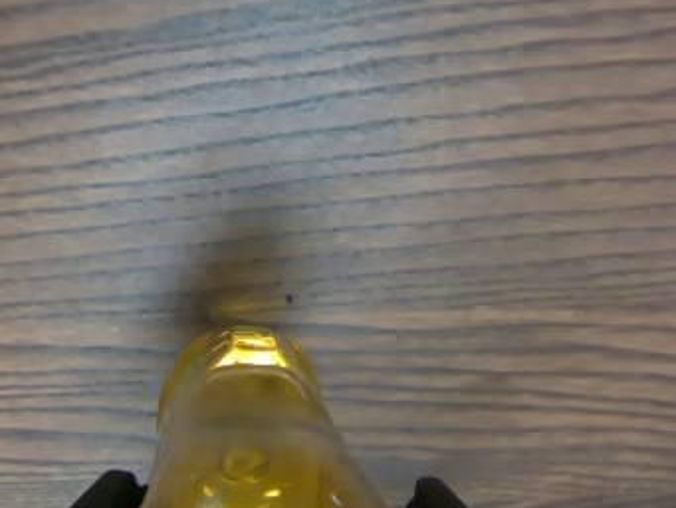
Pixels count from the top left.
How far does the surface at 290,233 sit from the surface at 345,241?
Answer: My estimate is 2.0 centimeters.
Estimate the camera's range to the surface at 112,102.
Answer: Roughly 21.2 centimeters.
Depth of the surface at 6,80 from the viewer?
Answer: Around 20.6 centimeters.
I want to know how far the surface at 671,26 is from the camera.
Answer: Looks like 24.0 centimeters.
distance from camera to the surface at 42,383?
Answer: The camera is 21.4 centimeters from the surface at 42,383.
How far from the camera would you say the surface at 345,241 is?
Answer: Looks like 22.7 centimeters.
